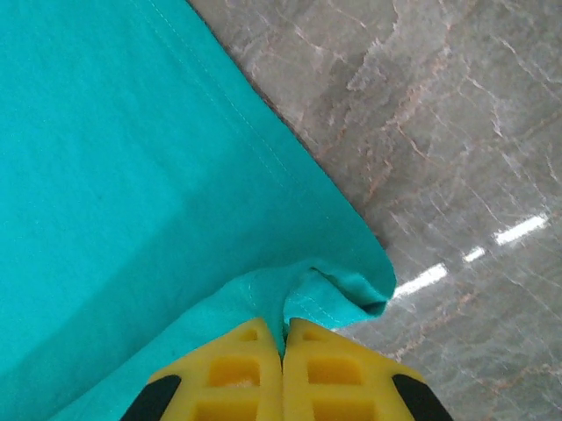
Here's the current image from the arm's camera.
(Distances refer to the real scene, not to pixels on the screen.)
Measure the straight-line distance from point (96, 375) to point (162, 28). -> about 205 millimetres
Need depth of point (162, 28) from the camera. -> about 143 millimetres
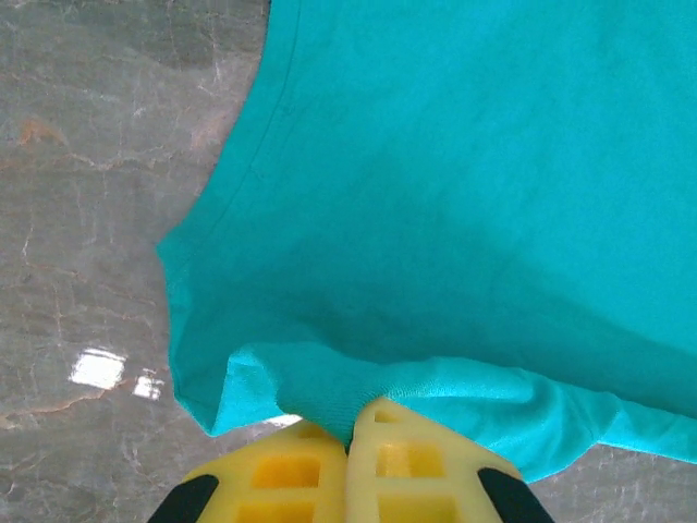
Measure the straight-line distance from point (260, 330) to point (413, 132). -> about 137 millimetres
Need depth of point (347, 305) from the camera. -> about 245 millimetres
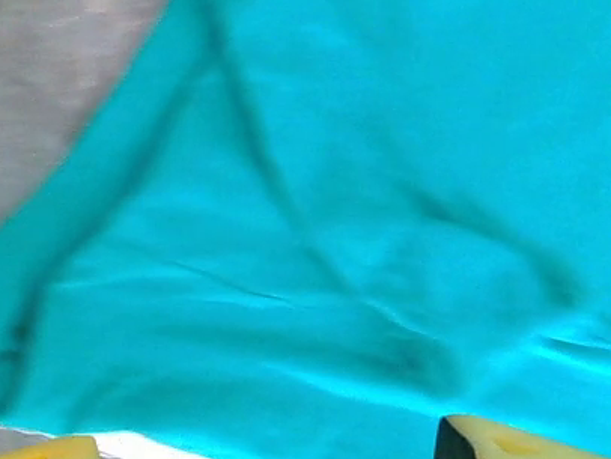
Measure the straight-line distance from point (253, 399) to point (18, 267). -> about 89 millimetres
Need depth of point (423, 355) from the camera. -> about 221 millimetres
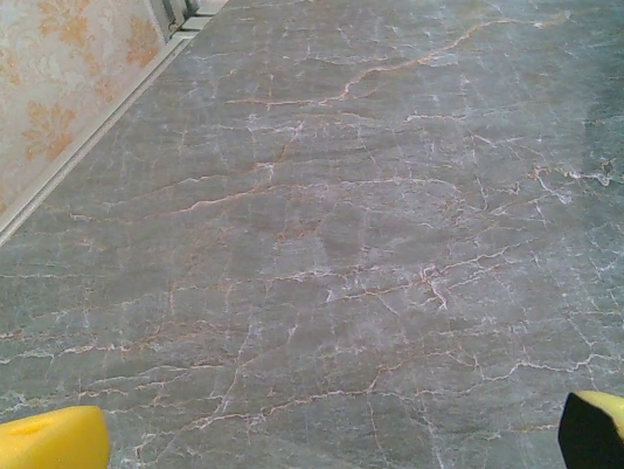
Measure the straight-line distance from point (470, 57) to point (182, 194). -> about 212 millimetres
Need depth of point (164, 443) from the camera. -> about 167 millimetres
